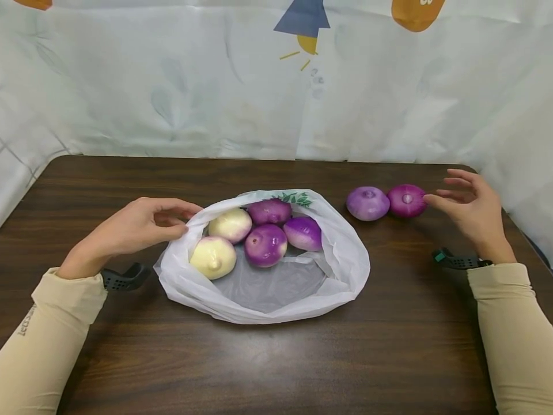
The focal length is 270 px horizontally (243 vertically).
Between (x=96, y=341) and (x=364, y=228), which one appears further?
(x=364, y=228)

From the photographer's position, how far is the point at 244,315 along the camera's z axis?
1.136 ft

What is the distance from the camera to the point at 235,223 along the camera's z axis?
0.45m

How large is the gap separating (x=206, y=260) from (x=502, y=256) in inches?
17.07

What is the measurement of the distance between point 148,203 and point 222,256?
139 mm

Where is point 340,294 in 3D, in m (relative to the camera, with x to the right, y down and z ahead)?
(0.088, 0.134, 0.370)

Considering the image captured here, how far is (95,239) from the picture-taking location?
301mm

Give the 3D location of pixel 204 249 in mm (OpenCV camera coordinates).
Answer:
(-108, 70, 402)

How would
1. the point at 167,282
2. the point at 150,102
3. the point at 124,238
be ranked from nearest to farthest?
the point at 124,238 < the point at 167,282 < the point at 150,102

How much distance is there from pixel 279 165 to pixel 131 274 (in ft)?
1.36

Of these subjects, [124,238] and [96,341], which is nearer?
[124,238]

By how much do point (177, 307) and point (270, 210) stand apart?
226 mm

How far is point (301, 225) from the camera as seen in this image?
436mm

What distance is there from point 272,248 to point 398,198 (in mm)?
282

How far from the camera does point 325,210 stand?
44.5 centimetres

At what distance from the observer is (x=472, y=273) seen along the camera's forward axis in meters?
0.42

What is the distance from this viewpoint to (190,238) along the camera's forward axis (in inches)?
15.61

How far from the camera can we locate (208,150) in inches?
24.34

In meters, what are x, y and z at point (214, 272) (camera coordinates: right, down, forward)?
(-0.094, 0.109, 0.400)

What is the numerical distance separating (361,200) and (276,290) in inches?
9.60

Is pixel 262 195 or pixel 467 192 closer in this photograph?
pixel 262 195

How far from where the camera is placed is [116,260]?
0.43 m

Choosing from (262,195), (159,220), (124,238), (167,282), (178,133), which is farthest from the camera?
(178,133)
